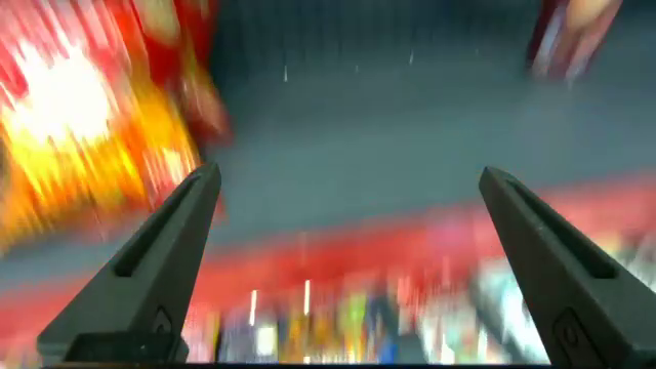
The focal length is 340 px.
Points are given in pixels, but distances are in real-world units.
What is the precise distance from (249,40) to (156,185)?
26.4 cm

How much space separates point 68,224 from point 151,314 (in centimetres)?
20.8

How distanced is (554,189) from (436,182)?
79 millimetres

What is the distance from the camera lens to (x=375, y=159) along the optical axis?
0.287 metres

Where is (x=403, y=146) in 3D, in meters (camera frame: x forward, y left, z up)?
(0.300, -0.067, 0.040)

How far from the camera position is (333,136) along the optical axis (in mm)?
324

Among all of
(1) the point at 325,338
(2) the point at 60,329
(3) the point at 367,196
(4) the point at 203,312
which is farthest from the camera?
(1) the point at 325,338

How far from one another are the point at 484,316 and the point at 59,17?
64.3 centimetres

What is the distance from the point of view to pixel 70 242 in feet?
0.786

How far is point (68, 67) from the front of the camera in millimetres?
216

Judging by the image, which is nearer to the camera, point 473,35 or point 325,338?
point 473,35

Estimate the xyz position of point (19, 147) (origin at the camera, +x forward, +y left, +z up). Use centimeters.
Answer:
(20.7, 19.0, 2.7)

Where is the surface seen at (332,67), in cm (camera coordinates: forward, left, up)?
(44.9, -0.6, 16.5)

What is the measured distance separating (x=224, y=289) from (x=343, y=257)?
79 millimetres

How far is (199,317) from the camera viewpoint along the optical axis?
8.61 inches

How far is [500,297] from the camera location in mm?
545

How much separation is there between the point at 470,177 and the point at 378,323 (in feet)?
1.282

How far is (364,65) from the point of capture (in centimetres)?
45.5

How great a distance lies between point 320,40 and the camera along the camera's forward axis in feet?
1.414

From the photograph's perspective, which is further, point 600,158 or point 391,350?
point 391,350

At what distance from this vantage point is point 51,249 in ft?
0.773

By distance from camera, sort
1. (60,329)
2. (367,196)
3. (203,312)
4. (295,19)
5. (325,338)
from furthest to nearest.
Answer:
1. (325,338)
2. (295,19)
3. (367,196)
4. (203,312)
5. (60,329)
